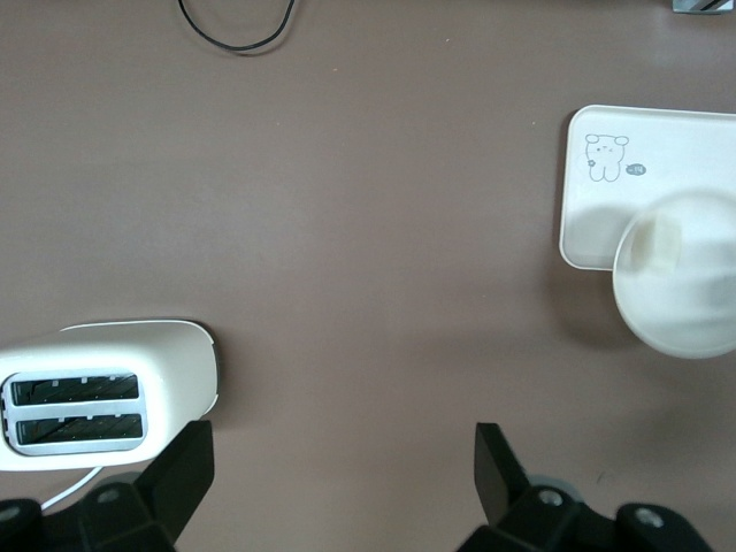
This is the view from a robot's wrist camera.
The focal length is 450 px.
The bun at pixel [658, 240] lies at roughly 0.614 m from the camera.
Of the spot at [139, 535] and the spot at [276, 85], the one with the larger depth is the spot at [276, 85].
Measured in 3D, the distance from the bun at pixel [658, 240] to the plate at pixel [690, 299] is 0.095 m.
